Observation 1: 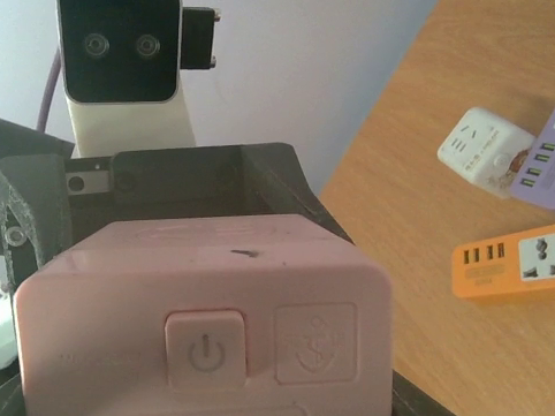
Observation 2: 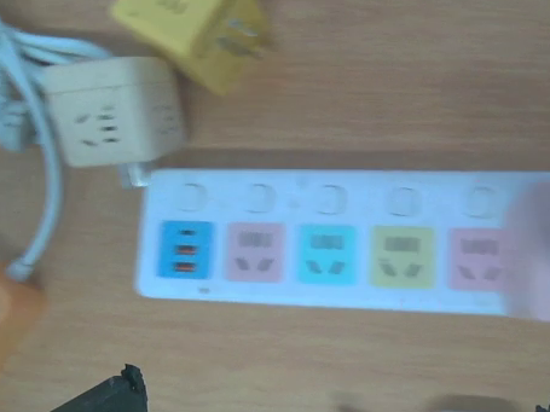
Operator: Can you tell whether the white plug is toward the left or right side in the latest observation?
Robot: left
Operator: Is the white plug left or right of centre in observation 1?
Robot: right
